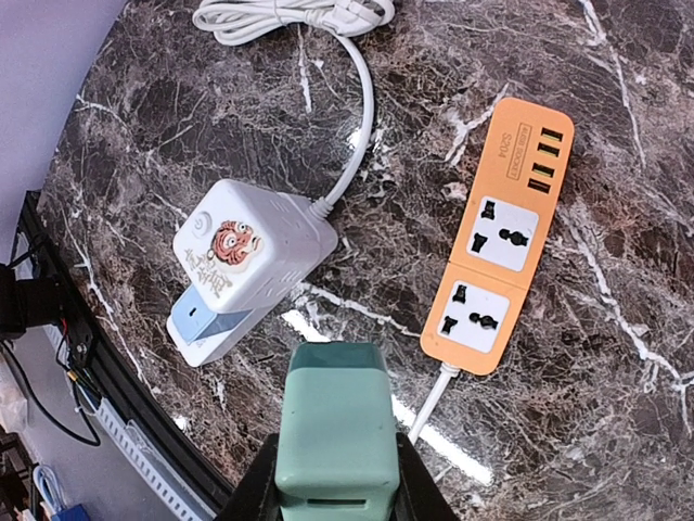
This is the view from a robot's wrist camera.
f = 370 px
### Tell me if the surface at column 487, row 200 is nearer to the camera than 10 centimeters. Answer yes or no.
No.

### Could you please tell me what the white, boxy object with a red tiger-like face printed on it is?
It looks like a cube-shaped power socket with a white cable.

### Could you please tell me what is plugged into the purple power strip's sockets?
The power strip is actually orange, and nothing is plugged into its sockets.

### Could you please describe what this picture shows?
A gripper with a pale green part is above a dark marbled surface holding an orange power strip and a white cube-shaped power socket with a coiled white cable, with some cables and equipment off to the left.

